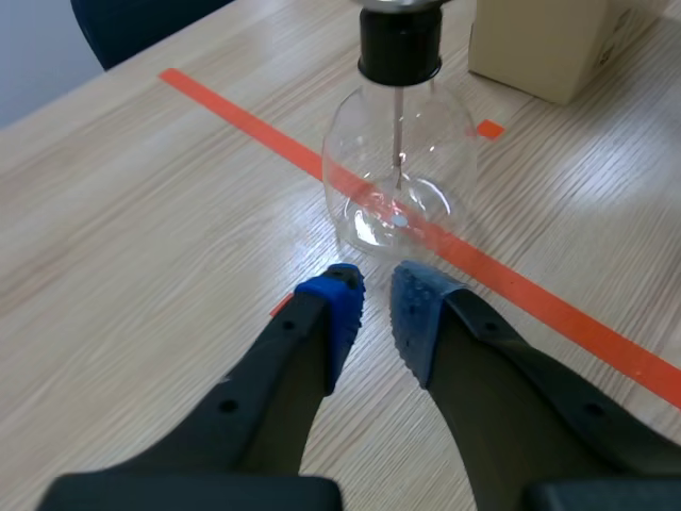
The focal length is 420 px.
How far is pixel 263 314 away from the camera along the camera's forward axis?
0.27 m

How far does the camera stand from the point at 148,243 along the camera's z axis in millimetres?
311

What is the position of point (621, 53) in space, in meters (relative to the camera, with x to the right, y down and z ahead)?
(0.245, -0.186, 0.365)

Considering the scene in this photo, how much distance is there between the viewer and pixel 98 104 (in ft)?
1.40

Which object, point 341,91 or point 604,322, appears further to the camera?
point 341,91

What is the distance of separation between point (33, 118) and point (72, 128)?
0.197ft

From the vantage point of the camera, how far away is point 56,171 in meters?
0.37

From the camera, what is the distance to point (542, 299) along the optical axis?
247 millimetres

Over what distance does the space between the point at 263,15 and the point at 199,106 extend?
169mm

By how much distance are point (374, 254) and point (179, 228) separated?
5.90 inches

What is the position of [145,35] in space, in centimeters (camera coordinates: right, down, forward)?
(-24.1, -27.8, 50.3)

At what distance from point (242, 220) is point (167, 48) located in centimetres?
29.4

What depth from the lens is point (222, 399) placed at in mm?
67

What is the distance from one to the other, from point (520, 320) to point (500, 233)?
64 mm

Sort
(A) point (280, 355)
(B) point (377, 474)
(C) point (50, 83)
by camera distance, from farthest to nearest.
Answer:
1. (C) point (50, 83)
2. (B) point (377, 474)
3. (A) point (280, 355)

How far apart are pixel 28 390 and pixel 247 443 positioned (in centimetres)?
27.4

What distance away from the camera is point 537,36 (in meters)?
0.32

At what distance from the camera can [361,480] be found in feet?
0.68

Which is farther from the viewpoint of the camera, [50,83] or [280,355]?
[50,83]

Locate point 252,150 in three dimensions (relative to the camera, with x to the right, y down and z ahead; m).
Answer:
(-0.077, -0.096, 0.354)

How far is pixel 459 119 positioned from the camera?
0.22 m

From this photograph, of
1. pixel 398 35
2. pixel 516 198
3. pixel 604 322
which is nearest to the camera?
pixel 398 35

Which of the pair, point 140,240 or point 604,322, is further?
point 140,240
